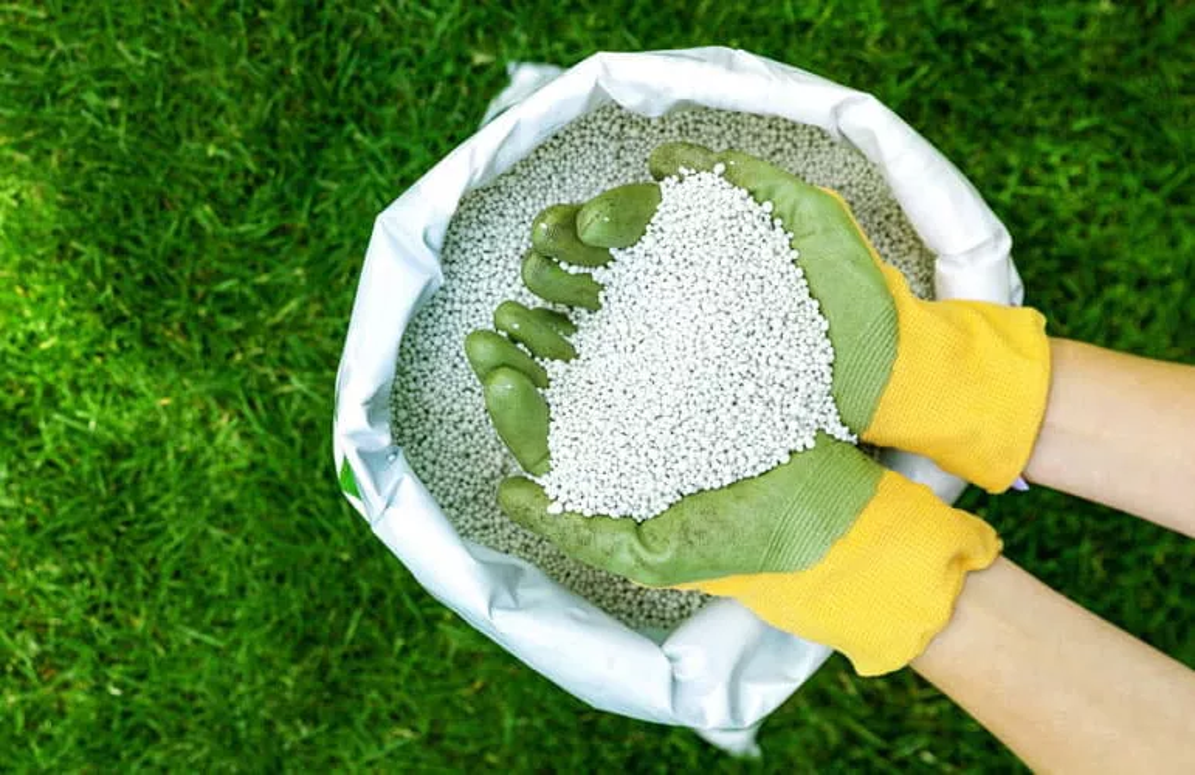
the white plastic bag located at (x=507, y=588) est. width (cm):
34.0
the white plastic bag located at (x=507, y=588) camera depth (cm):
85.8
